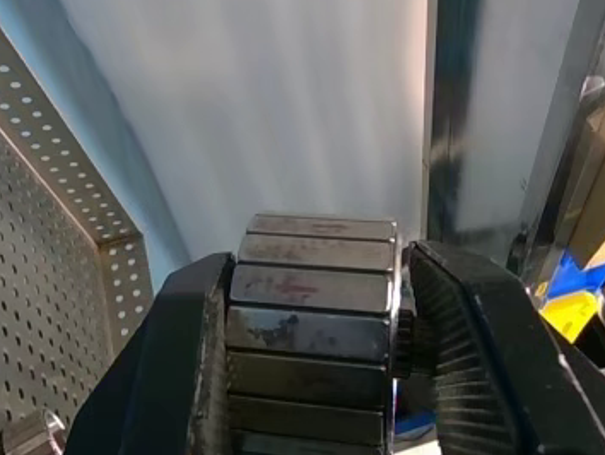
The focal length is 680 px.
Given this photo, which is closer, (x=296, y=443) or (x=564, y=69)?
(x=296, y=443)

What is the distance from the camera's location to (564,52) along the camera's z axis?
0.575 m

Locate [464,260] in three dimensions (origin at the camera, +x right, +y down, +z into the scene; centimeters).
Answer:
(2.1, 0.4, 9.0)

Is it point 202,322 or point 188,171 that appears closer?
point 202,322

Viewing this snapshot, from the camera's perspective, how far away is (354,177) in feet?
3.489

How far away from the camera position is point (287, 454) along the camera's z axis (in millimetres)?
97

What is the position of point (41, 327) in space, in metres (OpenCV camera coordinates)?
(-0.188, 0.072, 0.481)

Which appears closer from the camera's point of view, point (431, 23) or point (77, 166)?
point (77, 166)

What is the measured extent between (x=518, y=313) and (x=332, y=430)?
33 millimetres

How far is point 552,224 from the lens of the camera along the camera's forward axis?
2.613 ft

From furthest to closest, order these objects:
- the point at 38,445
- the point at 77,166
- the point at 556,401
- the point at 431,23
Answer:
the point at 431,23 → the point at 77,166 → the point at 38,445 → the point at 556,401

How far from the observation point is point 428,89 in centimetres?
90.7

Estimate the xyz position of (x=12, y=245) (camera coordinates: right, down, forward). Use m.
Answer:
(-0.205, 0.013, 0.467)

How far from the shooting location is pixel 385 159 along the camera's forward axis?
1.043 m

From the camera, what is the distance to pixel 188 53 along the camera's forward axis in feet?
2.489

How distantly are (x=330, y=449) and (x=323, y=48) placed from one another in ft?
2.480

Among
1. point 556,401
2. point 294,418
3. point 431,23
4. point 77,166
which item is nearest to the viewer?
point 556,401

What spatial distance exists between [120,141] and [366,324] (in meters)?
0.786

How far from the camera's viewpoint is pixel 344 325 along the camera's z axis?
3.59 inches

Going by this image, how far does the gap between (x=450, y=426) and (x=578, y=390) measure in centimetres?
2.0

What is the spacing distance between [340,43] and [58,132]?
40.5 cm

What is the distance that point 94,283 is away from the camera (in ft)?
2.078

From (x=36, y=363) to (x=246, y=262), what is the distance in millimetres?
405
